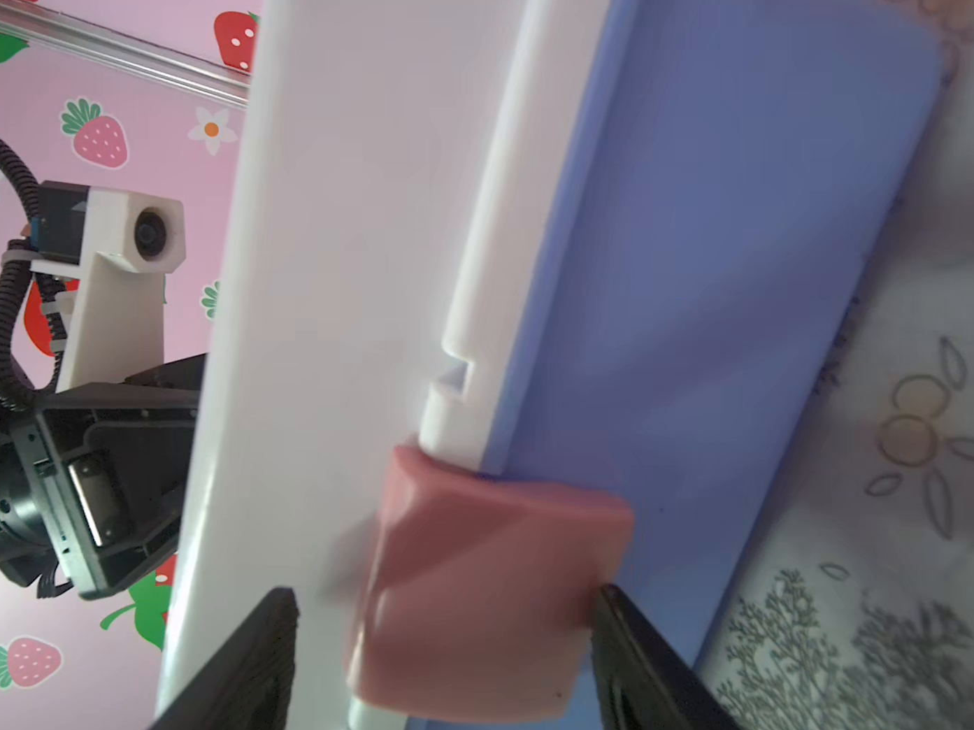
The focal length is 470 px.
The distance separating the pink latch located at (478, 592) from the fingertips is 1.4 centimeters.
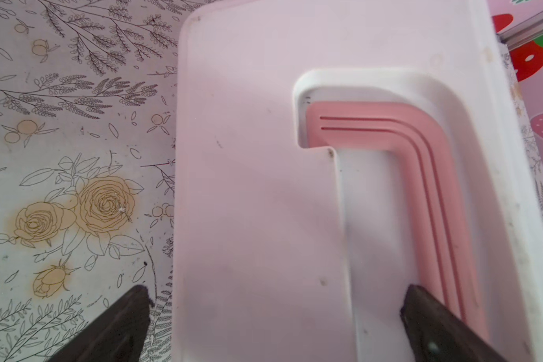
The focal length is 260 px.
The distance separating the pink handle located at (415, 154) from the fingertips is 7.2 centimeters.
